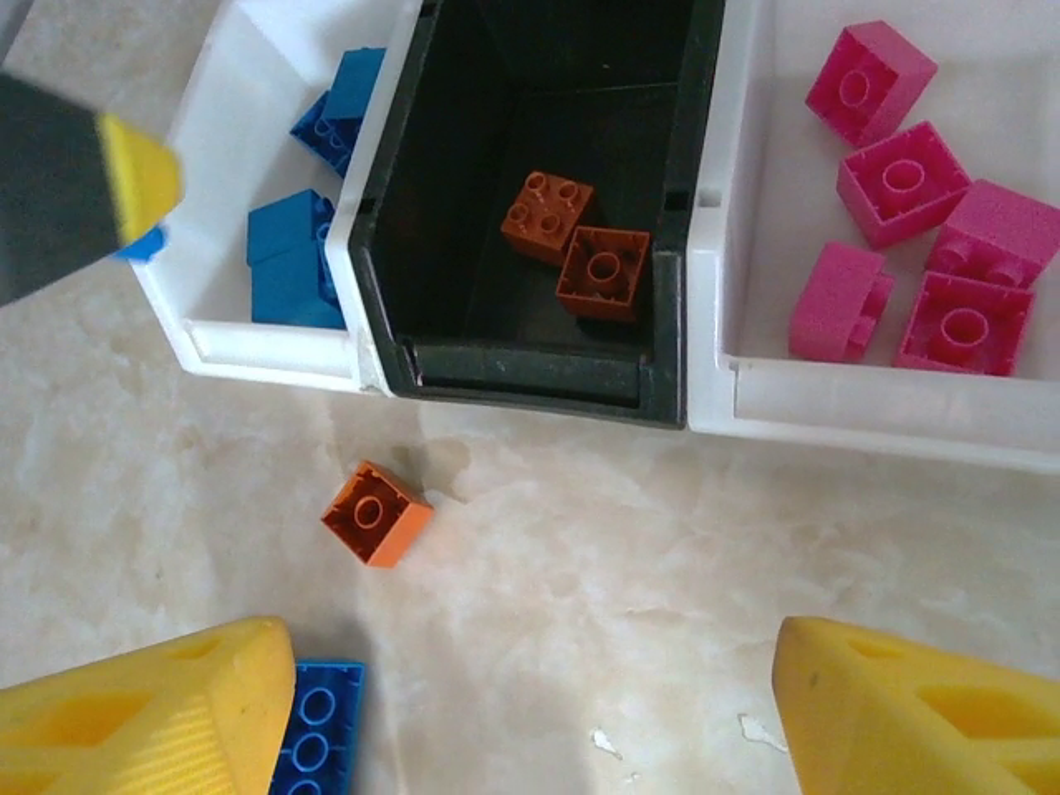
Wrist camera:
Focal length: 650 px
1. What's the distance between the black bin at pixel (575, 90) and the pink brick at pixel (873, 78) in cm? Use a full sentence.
The actual distance between the black bin at pixel (575, 90) and the pink brick at pixel (873, 78) is close to 13.5 cm.
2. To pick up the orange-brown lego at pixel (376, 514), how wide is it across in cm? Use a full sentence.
Edge to edge, the orange-brown lego at pixel (376, 514) spans 3.7 cm.
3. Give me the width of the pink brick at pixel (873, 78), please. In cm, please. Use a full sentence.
Measured across, the pink brick at pixel (873, 78) comes to 3.7 cm.
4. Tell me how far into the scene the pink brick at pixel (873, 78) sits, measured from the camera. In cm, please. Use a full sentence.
Along the camera's viewing axis, the pink brick at pixel (873, 78) is 23.5 cm out.
